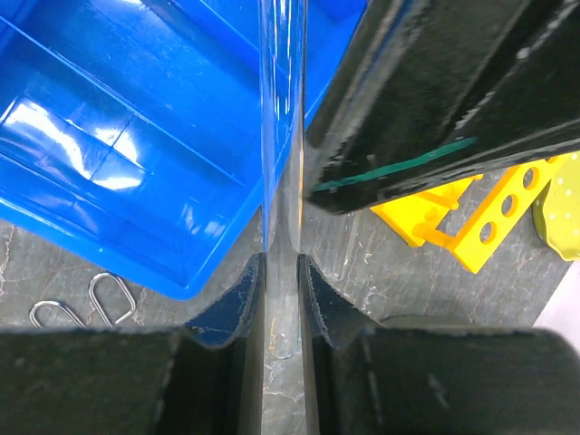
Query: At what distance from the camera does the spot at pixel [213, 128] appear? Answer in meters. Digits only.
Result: 0.299
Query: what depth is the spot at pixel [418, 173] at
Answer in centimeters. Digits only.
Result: 9.8
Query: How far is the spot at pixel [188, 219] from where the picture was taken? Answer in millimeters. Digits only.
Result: 312
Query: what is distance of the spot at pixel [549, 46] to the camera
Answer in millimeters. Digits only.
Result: 76
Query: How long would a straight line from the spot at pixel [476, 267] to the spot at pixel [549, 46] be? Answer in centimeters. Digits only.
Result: 28.2
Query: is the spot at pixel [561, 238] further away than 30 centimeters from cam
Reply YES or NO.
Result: YES
